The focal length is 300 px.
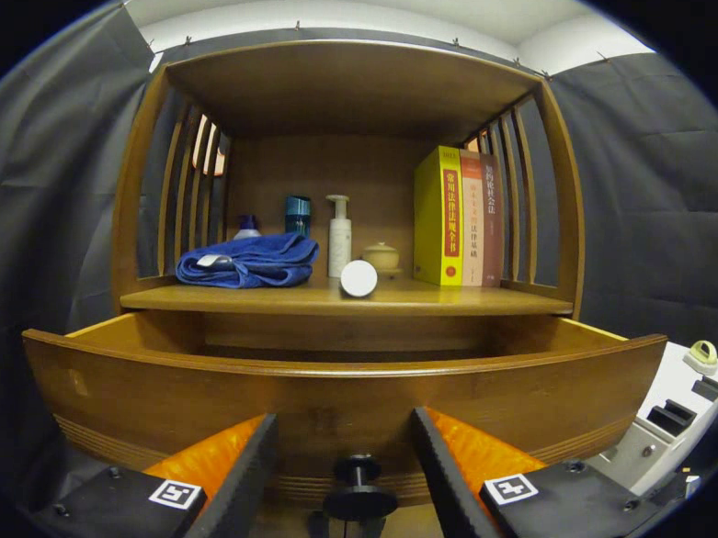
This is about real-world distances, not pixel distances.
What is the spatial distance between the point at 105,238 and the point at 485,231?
3.630 feet

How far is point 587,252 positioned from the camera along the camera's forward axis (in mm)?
1085

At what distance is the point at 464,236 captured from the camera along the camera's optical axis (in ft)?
1.62

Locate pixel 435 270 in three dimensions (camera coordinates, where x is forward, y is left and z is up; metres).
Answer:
(0.523, -0.135, -0.001)

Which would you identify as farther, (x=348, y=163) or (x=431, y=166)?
(x=348, y=163)

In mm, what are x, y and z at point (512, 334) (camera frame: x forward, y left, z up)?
(410, -237, -109)

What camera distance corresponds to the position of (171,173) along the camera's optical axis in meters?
0.39

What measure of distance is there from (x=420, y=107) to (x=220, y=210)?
49.6 centimetres

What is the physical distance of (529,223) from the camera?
0.41 meters

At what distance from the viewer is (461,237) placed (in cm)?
49.4

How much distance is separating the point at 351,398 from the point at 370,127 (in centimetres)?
64.9

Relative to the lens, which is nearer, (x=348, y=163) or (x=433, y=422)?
(x=433, y=422)

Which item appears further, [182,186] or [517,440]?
[182,186]

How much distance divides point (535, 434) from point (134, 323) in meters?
0.40

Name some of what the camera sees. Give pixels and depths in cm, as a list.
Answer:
- ledge [484,302]: 31.7 cm

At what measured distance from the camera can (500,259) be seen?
0.50 metres

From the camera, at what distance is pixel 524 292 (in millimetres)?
422

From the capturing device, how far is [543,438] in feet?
0.50
